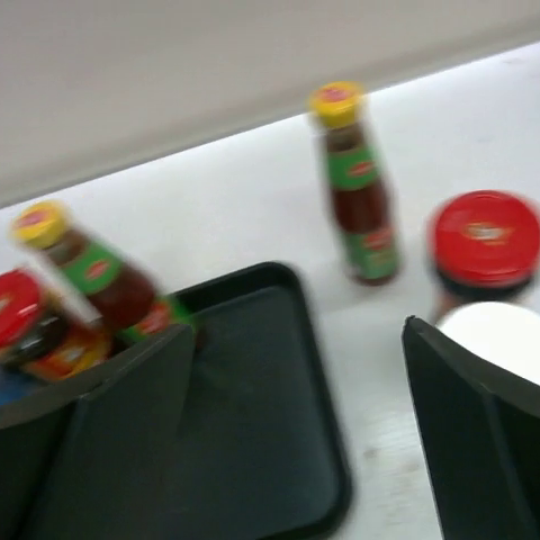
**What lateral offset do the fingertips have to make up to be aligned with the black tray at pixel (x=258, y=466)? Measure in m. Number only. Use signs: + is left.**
0.037

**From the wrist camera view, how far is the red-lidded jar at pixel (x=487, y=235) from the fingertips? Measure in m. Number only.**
0.155

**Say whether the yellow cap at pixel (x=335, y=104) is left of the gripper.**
No.

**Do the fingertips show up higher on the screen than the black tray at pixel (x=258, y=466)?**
Yes.

